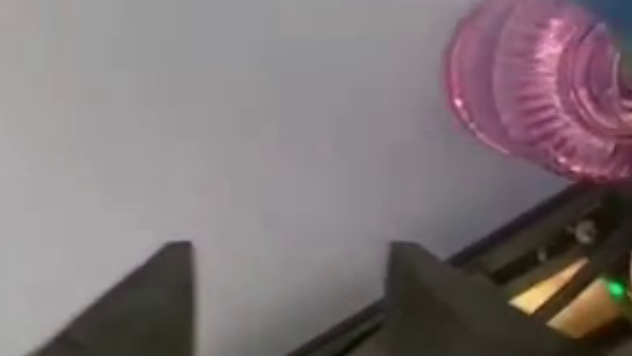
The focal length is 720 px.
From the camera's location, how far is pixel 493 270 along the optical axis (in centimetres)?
27.6

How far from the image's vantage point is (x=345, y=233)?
0.964ft

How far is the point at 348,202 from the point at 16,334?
0.157m

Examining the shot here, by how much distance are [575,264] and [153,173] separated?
0.166 metres

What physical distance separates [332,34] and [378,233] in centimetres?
8.1

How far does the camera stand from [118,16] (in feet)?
0.932

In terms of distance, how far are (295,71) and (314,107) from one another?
0.016 meters

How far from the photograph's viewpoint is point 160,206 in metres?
0.295

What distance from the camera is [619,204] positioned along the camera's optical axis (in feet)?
0.816

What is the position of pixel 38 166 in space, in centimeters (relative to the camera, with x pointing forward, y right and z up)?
(29.4, -11.9, 0.5)

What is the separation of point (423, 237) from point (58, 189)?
6.01 inches

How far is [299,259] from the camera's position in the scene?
0.971ft

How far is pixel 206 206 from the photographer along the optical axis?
0.295m

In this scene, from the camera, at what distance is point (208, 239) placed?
297 mm

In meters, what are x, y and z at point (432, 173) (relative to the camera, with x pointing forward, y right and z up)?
(0.289, 0.044, 0.002)

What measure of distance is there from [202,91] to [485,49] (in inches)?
4.31

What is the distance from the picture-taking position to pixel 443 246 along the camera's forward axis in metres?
0.293

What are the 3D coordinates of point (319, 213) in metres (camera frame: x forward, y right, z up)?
(0.293, 0.000, -0.014)
